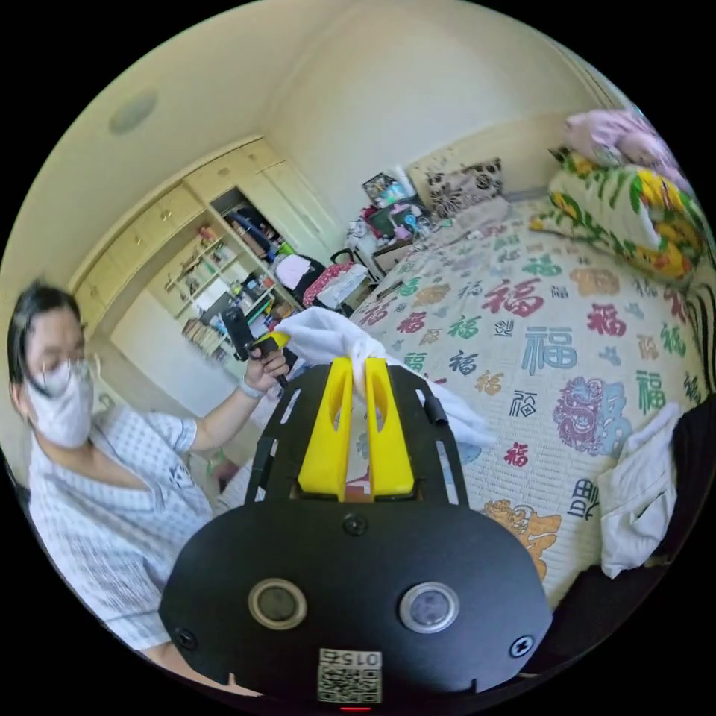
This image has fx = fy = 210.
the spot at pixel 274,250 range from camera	2.136 m
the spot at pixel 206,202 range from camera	1.486 m
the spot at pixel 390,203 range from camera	1.489 m
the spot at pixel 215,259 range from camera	2.024 m
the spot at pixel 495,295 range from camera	0.578 m
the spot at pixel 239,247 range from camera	2.009 m
